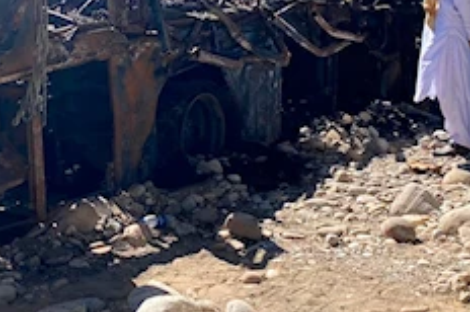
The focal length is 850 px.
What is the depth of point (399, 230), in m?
4.734
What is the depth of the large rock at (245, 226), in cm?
484.4
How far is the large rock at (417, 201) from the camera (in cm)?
517.6
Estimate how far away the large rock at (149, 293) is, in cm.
386.9
